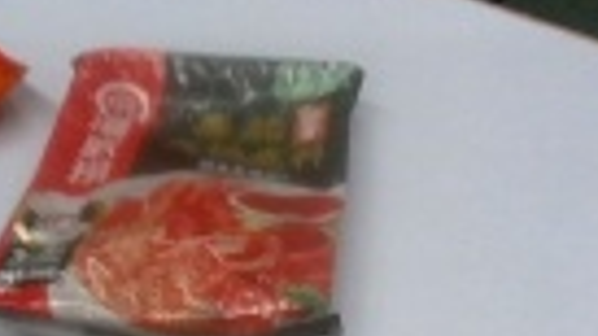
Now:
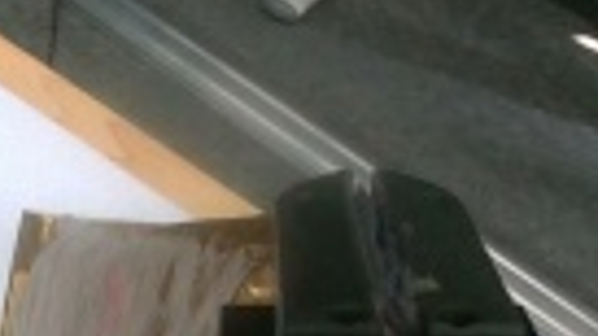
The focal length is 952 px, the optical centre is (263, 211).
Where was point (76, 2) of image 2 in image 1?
hidden
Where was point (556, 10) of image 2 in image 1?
out of view
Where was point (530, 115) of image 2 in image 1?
out of view
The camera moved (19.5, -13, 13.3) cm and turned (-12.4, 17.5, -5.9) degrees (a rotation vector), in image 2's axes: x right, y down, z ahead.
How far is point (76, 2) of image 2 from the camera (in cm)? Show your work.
Match in image 1: hidden, so can't triangulate
Estimated depth ≈ 142.4 cm
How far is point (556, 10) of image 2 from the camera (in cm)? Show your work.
Match in image 1: out of view, so can't triangulate
Estimated depth ≈ 176.1 cm
